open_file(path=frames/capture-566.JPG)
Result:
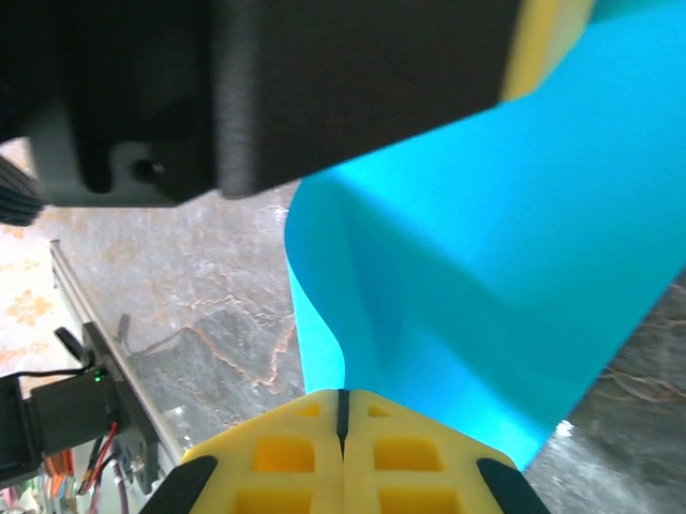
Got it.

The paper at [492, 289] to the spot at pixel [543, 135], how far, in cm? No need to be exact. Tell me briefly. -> Just about 4 centimeters.
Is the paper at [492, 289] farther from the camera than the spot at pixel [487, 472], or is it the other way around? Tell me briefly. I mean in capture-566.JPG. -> My answer is the paper at [492, 289].
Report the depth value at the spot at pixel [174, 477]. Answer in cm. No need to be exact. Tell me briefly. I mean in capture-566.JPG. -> The camera is 6 centimeters from the spot at pixel [174, 477].
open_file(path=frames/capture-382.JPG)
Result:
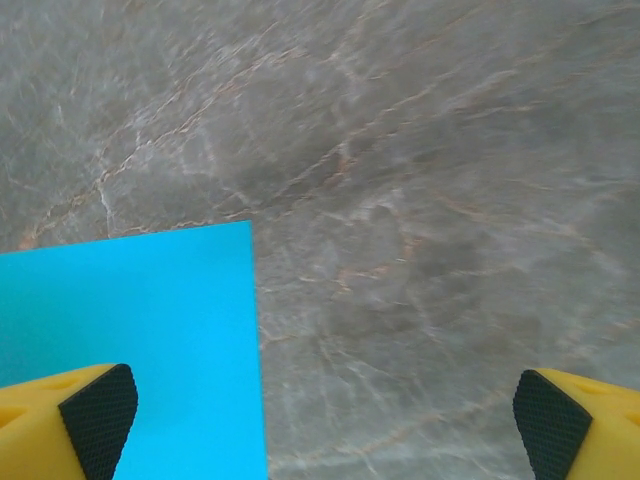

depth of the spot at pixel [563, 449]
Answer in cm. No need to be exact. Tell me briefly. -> Looks like 8 centimeters.
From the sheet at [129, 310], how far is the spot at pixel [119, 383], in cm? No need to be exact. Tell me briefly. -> Looks like 13 centimeters.
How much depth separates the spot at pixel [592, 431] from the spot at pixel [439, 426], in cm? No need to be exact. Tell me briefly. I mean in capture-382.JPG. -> Roughly 9 centimeters farther from the camera.
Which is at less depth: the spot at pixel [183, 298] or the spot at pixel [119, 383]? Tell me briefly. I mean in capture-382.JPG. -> the spot at pixel [119, 383]
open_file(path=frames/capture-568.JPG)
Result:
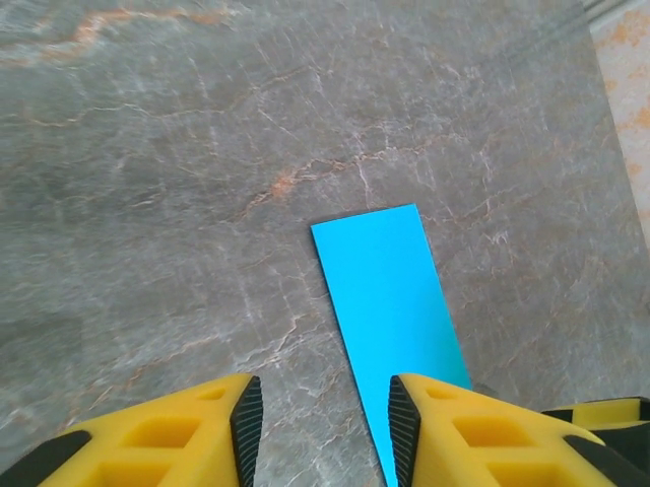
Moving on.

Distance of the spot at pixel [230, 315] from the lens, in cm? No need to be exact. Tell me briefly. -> It's 19 centimeters away.
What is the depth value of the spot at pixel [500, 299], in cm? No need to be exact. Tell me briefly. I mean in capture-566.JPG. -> It's roughly 10 centimeters from the lens.
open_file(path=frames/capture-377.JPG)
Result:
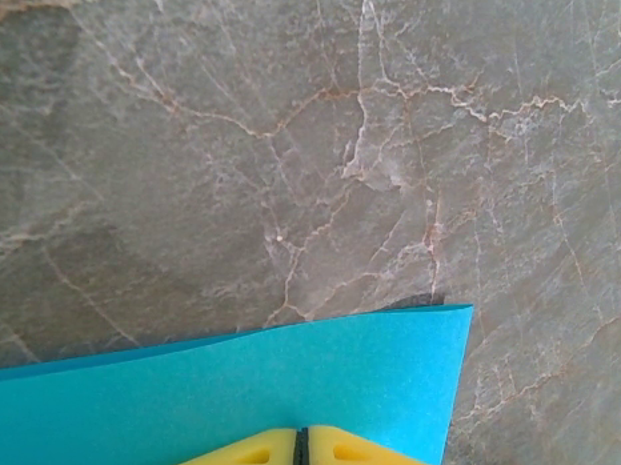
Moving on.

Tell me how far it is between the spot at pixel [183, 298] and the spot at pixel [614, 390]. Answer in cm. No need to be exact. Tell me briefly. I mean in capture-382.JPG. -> roughly 17 centimeters
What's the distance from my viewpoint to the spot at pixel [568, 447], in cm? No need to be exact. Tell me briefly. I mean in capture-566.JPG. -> The spot at pixel [568, 447] sits about 9 centimeters away.
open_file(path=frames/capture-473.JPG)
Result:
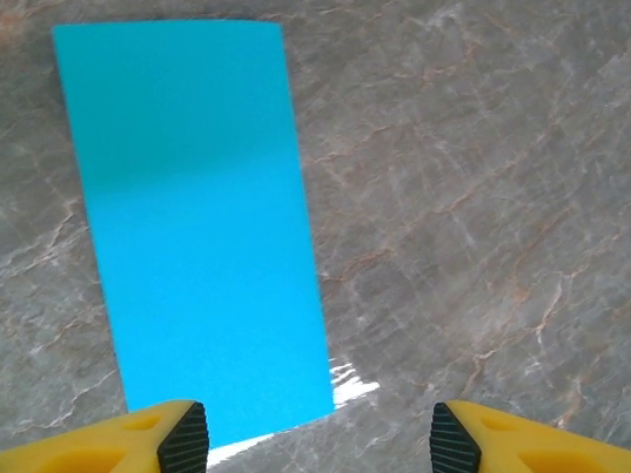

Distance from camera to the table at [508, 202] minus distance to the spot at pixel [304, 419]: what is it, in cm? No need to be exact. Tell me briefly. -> The table at [508, 202] is 4 centimeters farther back.
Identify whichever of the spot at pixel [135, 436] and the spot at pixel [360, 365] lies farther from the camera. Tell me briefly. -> The farther one is the spot at pixel [360, 365].
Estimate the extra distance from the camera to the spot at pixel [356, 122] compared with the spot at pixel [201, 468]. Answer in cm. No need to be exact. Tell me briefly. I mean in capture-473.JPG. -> The spot at pixel [356, 122] is farther by 15 centimeters.
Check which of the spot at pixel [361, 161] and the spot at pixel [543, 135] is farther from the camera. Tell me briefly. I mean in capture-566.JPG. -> The spot at pixel [361, 161] lies farther out.
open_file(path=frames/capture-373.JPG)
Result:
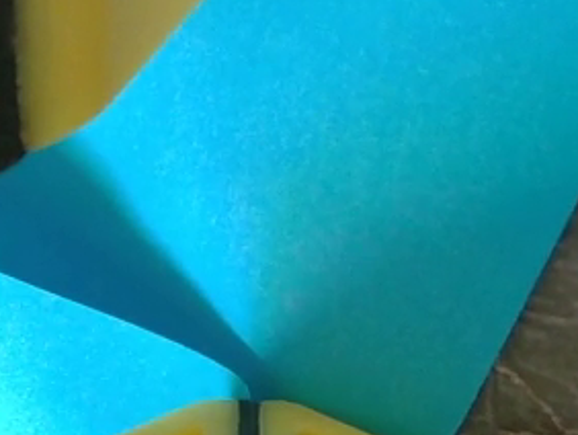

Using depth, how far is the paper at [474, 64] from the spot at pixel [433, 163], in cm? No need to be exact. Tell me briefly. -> Looks like 1 centimeter.
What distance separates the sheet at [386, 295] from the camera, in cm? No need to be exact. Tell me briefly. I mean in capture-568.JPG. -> About 25 centimeters.
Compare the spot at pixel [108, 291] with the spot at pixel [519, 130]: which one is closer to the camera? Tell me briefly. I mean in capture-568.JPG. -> That would be the spot at pixel [108, 291].
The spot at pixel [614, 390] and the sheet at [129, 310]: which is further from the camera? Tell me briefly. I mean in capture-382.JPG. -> My answer is the sheet at [129, 310].
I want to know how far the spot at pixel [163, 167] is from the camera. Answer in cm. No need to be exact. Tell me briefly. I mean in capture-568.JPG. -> Approximately 19 centimeters.
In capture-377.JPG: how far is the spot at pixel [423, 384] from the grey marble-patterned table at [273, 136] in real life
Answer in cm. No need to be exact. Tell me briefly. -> Just about 6 centimeters.
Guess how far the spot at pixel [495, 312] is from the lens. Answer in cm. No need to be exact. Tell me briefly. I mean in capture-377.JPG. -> About 12 centimeters.
